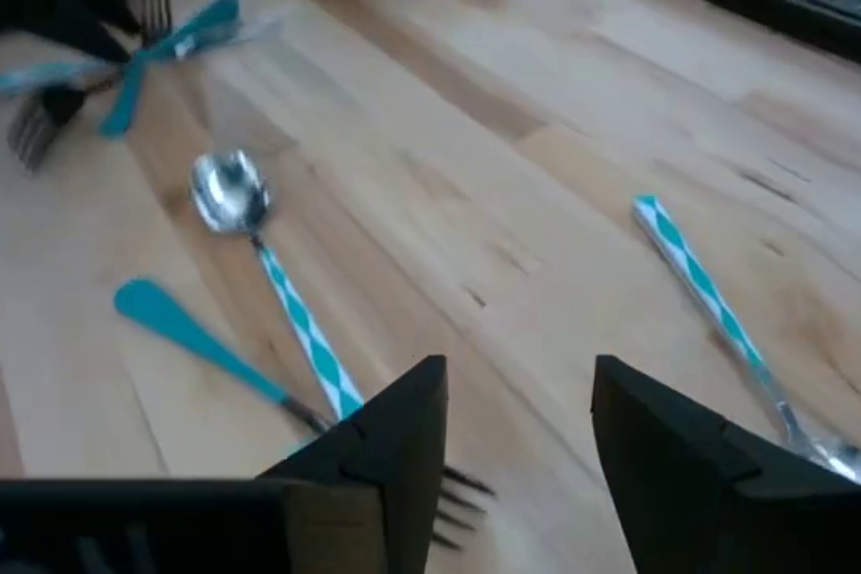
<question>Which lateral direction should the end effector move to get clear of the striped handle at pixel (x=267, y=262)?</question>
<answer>right</answer>
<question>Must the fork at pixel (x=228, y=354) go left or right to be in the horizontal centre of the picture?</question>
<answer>right</answer>
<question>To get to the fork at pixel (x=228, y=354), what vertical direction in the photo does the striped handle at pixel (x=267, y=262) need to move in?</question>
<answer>down</answer>
